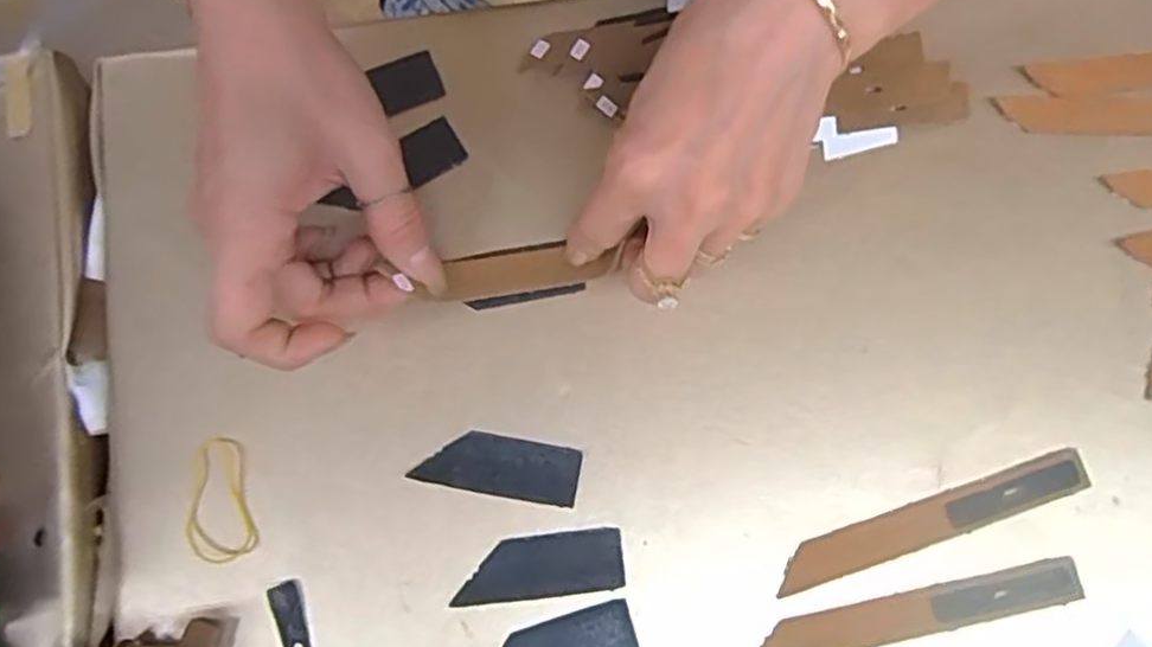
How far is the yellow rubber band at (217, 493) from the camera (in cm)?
30.9
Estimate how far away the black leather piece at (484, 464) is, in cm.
31.3
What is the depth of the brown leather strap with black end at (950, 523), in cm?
30.5
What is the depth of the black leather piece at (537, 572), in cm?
30.4
